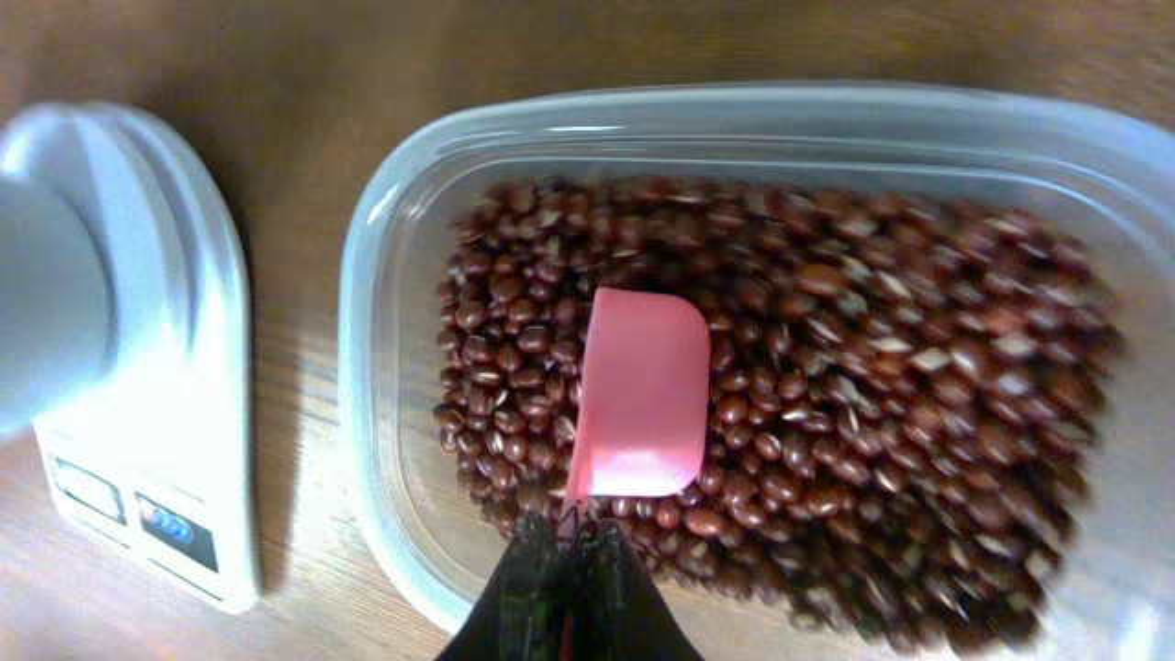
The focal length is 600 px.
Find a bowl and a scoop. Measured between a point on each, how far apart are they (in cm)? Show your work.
Bowl: pixel (1062, 158), depth: about 8.8 cm
Scoop: pixel (637, 450), depth: about 11.6 cm
Gap across the image: about 7.8 cm
Depth gap = 11.6 - 8.8 = 2.8 cm
Straight-line distance = sqrt(gap across the image^2 + depth gap^2) = sqrt(7.8^2 + 2.8^2) = 8.3 cm
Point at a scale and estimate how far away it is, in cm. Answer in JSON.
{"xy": [133, 369], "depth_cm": 24.3}
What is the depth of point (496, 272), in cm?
14.0
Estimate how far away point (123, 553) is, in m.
0.311
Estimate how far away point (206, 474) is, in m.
0.255
